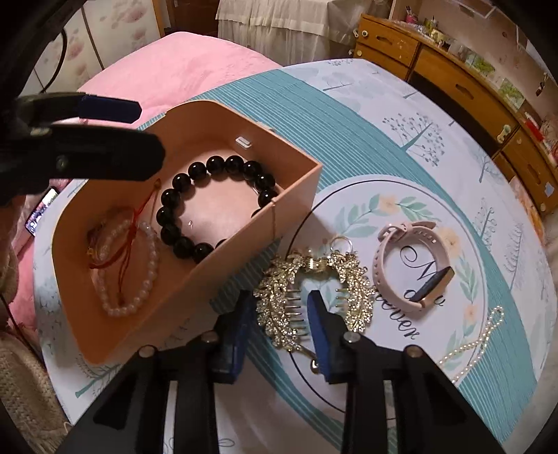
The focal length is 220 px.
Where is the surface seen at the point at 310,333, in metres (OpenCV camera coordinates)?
(0.019, 0.057, 0.122)

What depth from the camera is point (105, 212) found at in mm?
143

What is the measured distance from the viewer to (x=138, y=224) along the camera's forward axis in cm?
14.1

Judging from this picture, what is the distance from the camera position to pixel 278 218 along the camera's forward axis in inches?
4.61

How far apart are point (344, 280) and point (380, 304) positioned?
32mm

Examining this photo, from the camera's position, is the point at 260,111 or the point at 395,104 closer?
the point at 260,111

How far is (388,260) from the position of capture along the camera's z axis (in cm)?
14.0

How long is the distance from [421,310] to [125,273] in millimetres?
222

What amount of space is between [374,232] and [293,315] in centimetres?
8.4

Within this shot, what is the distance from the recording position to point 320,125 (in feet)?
0.632

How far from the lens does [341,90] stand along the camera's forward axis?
0.226 m

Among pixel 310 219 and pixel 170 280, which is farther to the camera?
pixel 310 219

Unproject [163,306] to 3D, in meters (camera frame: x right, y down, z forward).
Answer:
(-0.054, 0.030, 0.085)

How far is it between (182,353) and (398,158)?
23.1 cm

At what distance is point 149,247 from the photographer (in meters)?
0.135

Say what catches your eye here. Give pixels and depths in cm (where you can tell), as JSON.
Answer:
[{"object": "black bead bracelet", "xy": [174, 195]}, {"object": "pearl bracelet", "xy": [148, 281]}, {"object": "pink watch", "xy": [412, 265], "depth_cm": 13.9}, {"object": "peach open box", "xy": [299, 182], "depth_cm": 10.3}, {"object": "phone", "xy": [42, 209]}, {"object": "round floral mat", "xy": [481, 244]}]

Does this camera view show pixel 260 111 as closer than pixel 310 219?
No

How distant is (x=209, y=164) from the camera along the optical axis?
6.04 inches
